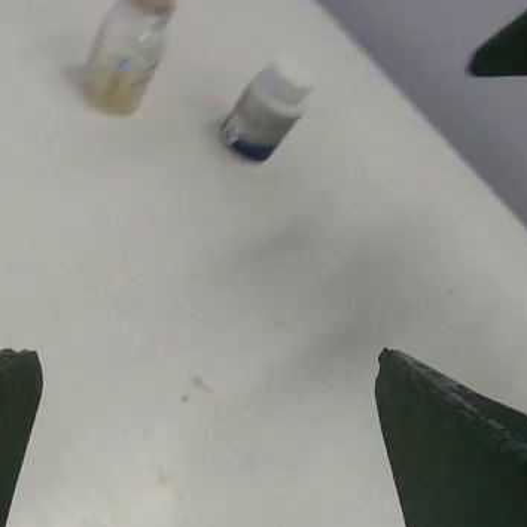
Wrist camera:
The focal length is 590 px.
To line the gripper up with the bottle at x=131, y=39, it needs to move 6 cm to the left.
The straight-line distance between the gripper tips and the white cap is 36 cm.
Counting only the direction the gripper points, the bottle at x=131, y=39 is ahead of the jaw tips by 33 cm.
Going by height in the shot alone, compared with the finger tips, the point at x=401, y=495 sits lower.
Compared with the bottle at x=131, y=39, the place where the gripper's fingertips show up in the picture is lower.
